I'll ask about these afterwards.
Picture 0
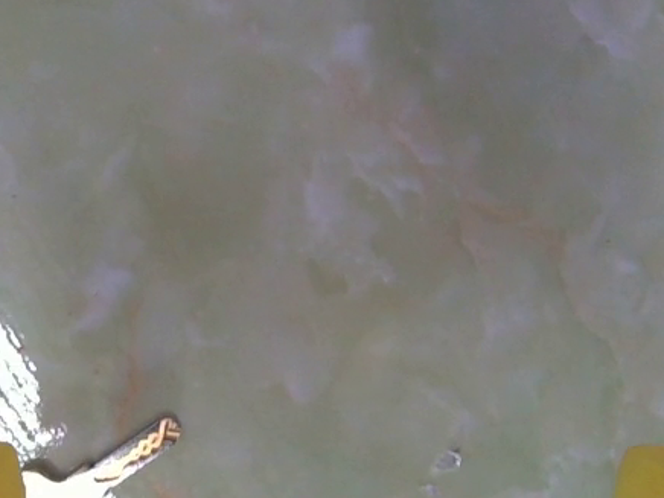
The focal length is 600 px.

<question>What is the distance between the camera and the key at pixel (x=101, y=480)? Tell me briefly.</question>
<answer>It's roughly 145 millimetres from the lens.</answer>
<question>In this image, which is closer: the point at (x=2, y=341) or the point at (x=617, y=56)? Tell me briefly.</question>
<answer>The point at (x=2, y=341), I think.</answer>
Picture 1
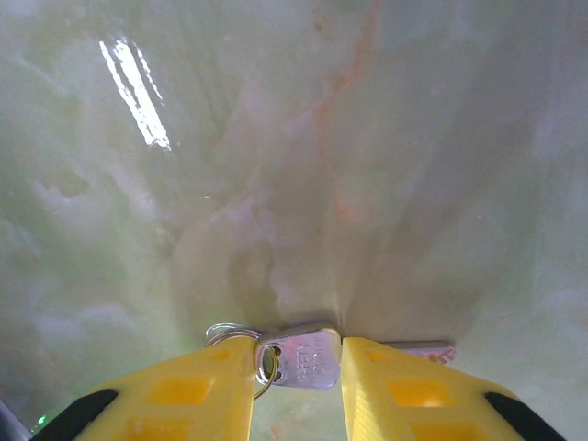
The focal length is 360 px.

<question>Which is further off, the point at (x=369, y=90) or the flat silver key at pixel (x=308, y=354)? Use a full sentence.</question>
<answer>The flat silver key at pixel (x=308, y=354) is the farther one.</answer>
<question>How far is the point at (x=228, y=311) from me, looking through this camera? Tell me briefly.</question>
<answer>Roughly 90 millimetres.</answer>
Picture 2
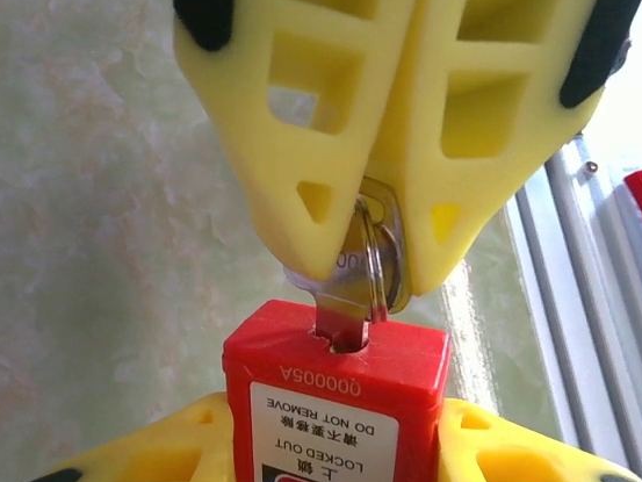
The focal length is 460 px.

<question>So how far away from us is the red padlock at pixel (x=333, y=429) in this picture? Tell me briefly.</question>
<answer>That's 74 millimetres.</answer>
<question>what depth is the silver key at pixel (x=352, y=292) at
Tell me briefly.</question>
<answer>Estimated at 74 millimetres.</answer>
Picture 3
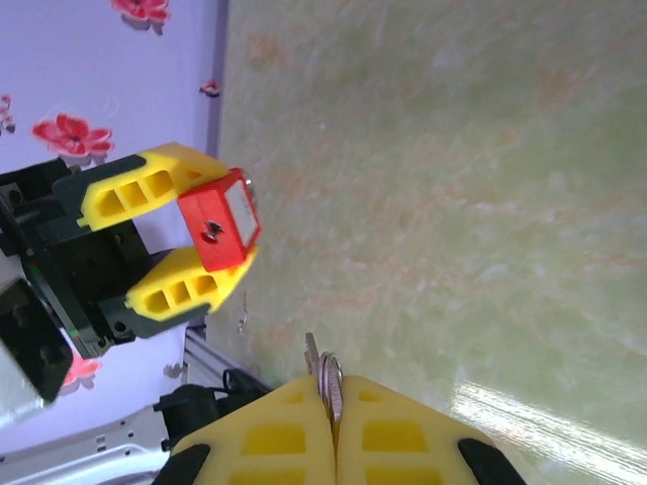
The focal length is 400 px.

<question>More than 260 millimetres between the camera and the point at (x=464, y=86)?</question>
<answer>Yes</answer>
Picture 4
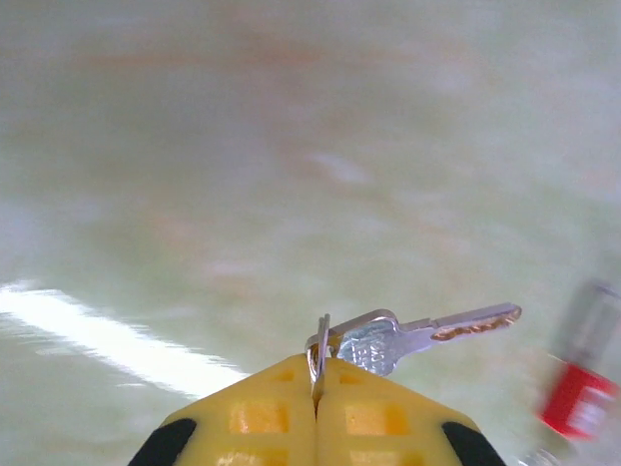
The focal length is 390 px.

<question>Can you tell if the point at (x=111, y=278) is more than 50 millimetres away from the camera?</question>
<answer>Yes</answer>
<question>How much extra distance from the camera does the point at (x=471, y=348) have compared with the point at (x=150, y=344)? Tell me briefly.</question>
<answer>Just about 83 millimetres.</answer>
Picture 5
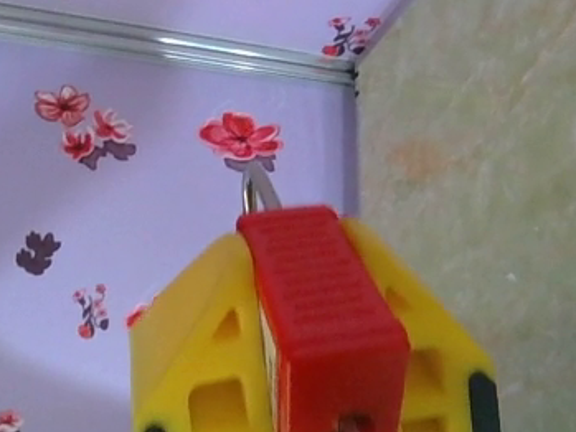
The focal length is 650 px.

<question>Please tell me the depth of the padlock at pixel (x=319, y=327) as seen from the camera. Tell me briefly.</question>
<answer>The padlock at pixel (x=319, y=327) sits about 99 millimetres away.</answer>
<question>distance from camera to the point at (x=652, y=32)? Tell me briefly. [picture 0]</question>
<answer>168 millimetres, roughly.</answer>
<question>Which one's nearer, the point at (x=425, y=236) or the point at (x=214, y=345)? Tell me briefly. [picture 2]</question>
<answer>The closer one is the point at (x=425, y=236).</answer>
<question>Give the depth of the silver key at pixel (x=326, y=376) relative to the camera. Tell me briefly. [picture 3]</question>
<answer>Estimated at 86 millimetres.</answer>
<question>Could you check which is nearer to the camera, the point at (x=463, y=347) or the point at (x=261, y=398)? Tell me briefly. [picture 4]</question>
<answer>It looks like the point at (x=261, y=398) is nearer.</answer>
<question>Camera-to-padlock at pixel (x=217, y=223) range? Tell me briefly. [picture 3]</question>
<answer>It's about 175 millimetres away.</answer>
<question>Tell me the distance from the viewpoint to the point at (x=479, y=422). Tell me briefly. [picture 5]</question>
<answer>Maybe 121 millimetres.</answer>
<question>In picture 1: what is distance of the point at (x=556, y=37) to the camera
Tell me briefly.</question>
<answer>Estimated at 64 millimetres.</answer>
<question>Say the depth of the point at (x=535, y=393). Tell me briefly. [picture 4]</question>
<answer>269 millimetres from the camera.</answer>
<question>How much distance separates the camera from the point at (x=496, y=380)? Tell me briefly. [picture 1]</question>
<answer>Approximately 102 millimetres.</answer>
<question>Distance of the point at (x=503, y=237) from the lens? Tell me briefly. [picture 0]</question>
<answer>Roughly 163 millimetres.</answer>
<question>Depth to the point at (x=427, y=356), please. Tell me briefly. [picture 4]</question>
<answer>I'd estimate 205 millimetres.</answer>
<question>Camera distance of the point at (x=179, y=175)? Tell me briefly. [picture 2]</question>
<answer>Looks like 339 millimetres.</answer>
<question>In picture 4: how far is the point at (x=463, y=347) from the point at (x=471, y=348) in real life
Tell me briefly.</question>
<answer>About 7 millimetres.</answer>
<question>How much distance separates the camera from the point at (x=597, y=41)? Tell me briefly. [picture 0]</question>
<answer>About 164 millimetres from the camera.</answer>
